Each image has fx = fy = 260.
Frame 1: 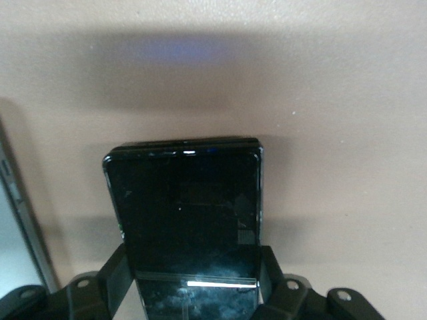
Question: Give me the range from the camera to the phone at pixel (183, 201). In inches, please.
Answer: About 4.8 inches

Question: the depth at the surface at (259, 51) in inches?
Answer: About 4.1 inches

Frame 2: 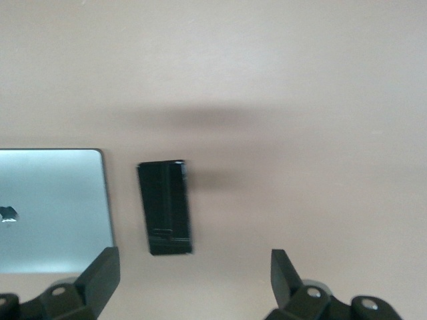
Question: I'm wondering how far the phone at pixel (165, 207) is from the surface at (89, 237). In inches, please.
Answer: About 5.3 inches

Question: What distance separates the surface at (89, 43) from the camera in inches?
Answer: About 13.5 inches

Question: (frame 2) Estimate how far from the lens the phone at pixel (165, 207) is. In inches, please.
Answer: About 15.8 inches

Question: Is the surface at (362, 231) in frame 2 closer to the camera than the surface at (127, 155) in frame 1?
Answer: No

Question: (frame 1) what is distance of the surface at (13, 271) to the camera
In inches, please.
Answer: About 5.6 inches

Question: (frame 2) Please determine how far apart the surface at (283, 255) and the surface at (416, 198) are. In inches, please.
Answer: About 15.6 inches

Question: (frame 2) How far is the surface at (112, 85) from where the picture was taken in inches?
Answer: About 14.1 inches

